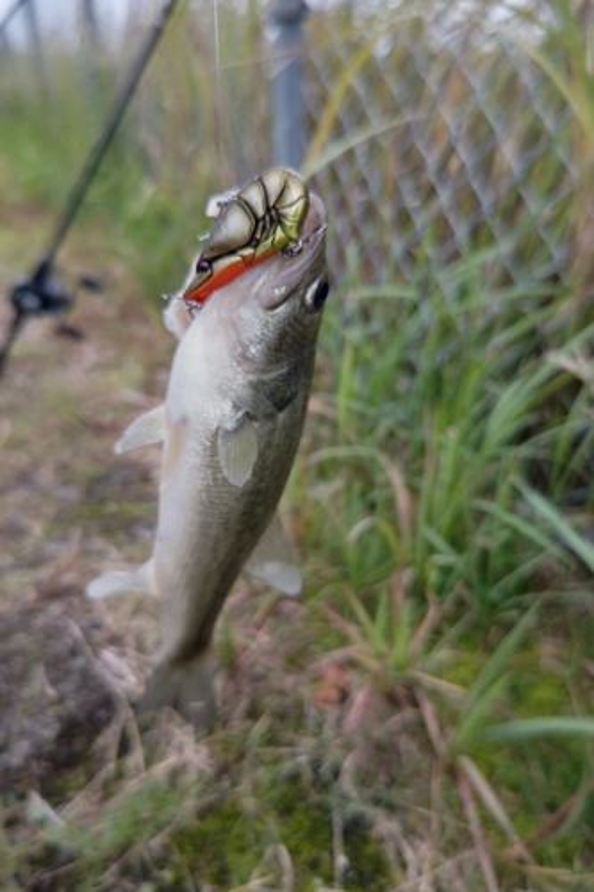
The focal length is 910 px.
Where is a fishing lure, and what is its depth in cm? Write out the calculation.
Pixel: (250, 231)
Edges: (184, 298), (300, 177)
Span in pixels = √((300 − 184)² + (298 − 177)²) = 168 px
True span ≈ 6.0 cm
Distance = focal length × true span / span in pixels = 910 × 6.0 / 168 = 32.5 cm
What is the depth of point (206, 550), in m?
0.43
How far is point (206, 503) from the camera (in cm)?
41.8
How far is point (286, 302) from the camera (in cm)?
36.3
